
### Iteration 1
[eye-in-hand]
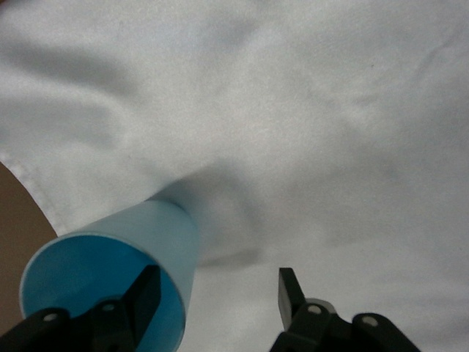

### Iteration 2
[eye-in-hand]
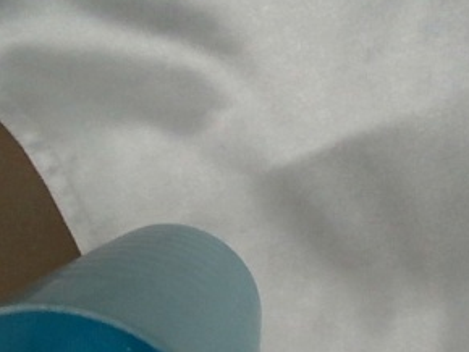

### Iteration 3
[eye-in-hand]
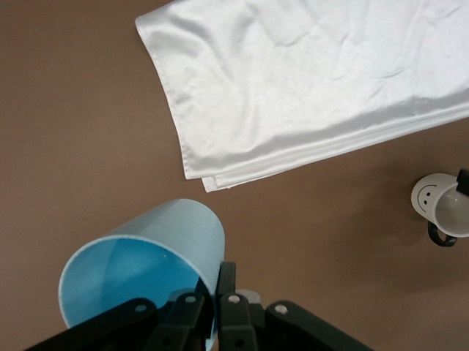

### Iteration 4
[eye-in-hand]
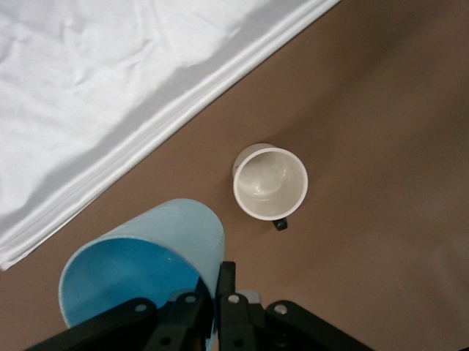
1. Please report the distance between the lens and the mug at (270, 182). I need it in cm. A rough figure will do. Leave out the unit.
44
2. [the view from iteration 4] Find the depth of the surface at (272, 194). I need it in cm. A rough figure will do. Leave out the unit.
44
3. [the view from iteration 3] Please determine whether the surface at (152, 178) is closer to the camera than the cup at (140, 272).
Nope
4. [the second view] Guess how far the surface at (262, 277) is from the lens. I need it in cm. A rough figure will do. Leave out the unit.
29
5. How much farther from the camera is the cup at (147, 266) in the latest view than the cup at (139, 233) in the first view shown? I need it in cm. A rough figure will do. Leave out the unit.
6
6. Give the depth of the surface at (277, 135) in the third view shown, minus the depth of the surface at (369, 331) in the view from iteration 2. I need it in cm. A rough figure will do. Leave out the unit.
26
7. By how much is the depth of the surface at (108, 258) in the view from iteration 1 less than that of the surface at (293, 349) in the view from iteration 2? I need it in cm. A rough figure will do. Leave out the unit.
11
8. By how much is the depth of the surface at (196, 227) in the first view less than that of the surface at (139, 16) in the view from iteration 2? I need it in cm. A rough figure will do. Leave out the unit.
7
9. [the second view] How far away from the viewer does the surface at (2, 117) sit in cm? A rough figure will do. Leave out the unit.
29
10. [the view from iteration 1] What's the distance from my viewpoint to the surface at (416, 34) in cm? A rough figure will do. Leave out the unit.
15
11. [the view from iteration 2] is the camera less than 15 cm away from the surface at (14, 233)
Nope
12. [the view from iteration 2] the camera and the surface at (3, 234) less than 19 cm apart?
Nope
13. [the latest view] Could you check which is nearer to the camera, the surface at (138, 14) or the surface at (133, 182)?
surface at (138, 14)
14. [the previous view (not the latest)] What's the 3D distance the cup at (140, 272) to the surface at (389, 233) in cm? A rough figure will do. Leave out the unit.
52
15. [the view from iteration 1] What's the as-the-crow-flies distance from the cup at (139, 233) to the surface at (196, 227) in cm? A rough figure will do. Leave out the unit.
7
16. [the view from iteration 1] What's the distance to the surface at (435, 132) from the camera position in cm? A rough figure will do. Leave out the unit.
16
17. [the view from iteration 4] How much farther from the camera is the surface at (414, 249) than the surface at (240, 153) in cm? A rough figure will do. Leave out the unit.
7
